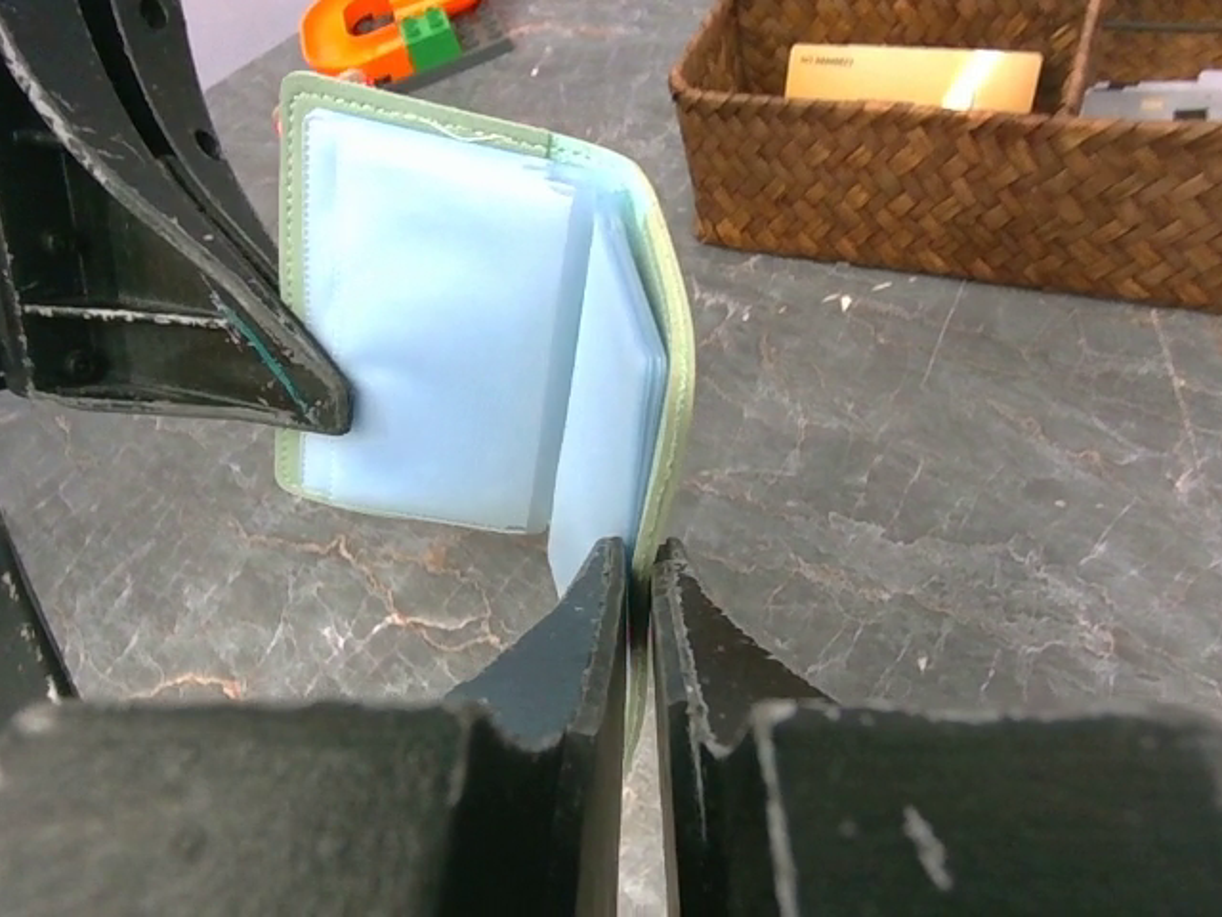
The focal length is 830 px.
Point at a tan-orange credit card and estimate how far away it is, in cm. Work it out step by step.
Position in the image: (953, 77)
Edges: (790, 71), (1036, 82)
Apparent size = √((1036 - 790)² + (82 - 71)²) = 246 px
True size ≈ 10.7 cm
Depth = focal length · true size / apparent size = 830 · 10.7 / 246 = 36.1 cm
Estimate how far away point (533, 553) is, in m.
0.312
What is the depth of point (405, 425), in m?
0.200
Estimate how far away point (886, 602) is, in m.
0.272
